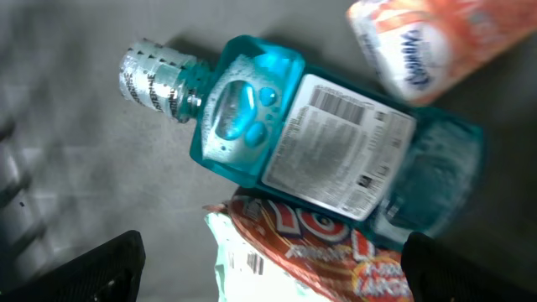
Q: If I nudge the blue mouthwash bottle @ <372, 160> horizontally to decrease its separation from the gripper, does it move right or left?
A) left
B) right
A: A
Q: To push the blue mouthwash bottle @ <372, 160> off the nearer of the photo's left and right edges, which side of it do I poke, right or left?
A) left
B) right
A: A
